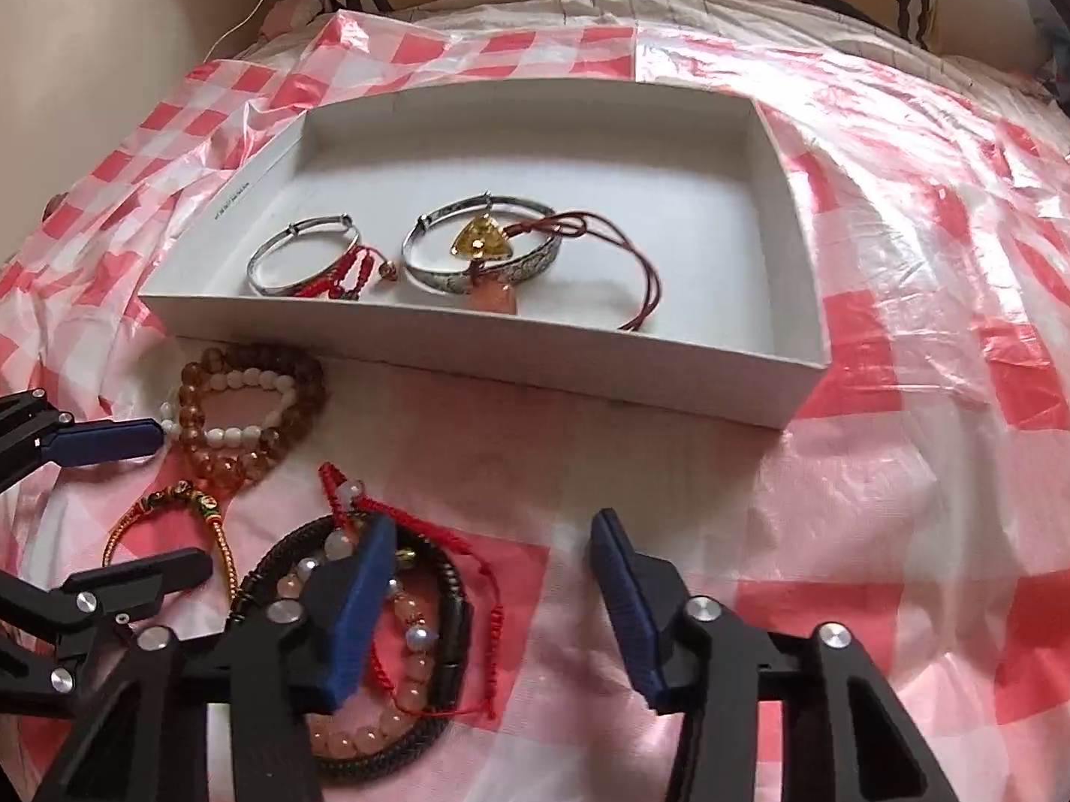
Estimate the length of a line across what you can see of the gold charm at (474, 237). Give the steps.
True span ≈ 1.9 cm
Edge pixels: (456, 238), (507, 236)
Span in pixels = √((507 − 456)² + (238 − 236)²) = 51 px
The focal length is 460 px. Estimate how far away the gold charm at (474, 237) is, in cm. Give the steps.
Depth = focal length × true span / span in pixels = 460 × 1.9 / 51 = 17.1 cm
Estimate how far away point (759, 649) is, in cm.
6.6
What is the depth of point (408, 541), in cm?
12.7
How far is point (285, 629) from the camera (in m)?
0.067
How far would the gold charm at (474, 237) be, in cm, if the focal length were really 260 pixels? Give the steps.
Depth = focal length × true span / span in pixels = 260 × 1.9 / 51 = 9.7 cm
